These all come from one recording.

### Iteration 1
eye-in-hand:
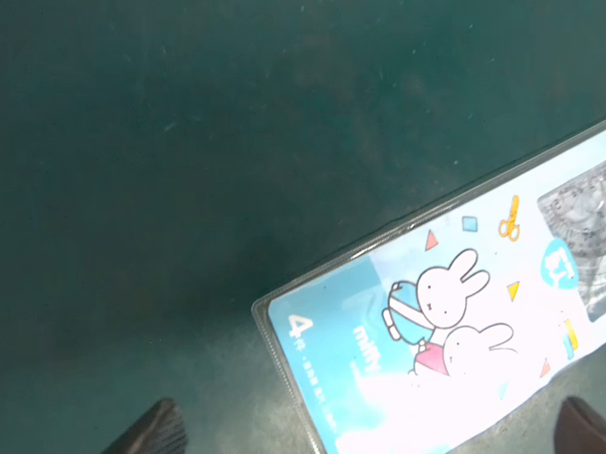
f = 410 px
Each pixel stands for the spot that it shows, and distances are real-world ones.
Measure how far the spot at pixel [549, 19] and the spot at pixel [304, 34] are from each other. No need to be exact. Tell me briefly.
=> Estimated: 114 mm.
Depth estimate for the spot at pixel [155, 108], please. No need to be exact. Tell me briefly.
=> 161 mm, roughly.
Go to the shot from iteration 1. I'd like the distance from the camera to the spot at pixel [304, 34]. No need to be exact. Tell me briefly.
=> Close to 164 mm.

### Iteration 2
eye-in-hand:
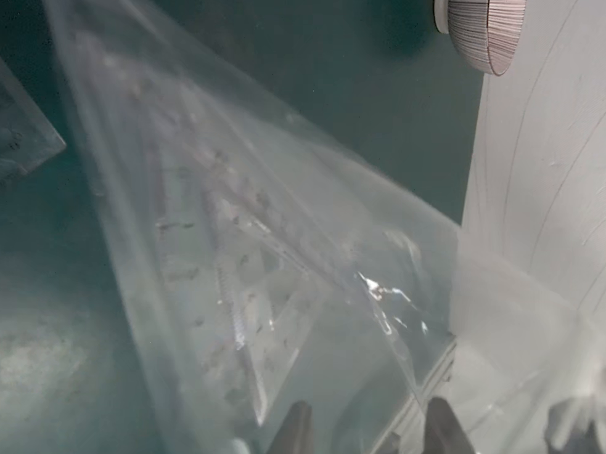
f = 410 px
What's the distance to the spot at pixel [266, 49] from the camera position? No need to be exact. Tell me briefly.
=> Roughly 209 mm from the viewpoint.
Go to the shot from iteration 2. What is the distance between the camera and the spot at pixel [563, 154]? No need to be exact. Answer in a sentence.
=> That's 483 mm.

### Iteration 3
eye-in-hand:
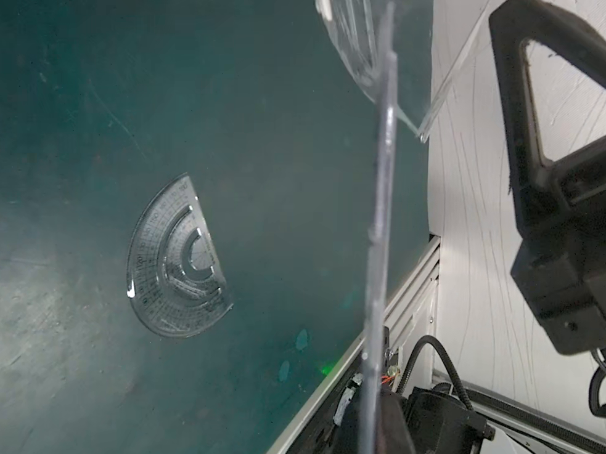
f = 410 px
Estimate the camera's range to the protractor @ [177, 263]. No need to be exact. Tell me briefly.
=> 253 mm.
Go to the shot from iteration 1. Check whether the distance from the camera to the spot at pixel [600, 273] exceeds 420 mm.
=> No
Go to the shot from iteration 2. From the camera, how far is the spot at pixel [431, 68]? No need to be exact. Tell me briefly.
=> Depth: 357 mm.
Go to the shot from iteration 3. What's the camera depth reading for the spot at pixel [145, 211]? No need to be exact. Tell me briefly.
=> Roughly 230 mm from the viewpoint.
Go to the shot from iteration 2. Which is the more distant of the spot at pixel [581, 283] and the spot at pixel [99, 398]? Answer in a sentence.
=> The spot at pixel [581, 283] is the farther one.
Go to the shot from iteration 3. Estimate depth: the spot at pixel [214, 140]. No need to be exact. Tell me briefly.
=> Approximately 255 mm.
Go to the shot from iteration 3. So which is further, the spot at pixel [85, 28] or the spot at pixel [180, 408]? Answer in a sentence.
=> It's the spot at pixel [180, 408].
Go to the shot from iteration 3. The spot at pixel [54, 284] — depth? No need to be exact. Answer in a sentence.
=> It's 203 mm away.
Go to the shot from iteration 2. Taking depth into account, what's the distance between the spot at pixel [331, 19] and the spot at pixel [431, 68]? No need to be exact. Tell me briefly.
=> About 156 mm, straight-line.
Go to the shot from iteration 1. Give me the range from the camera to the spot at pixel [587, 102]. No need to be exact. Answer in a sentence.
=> It's 173 mm away.
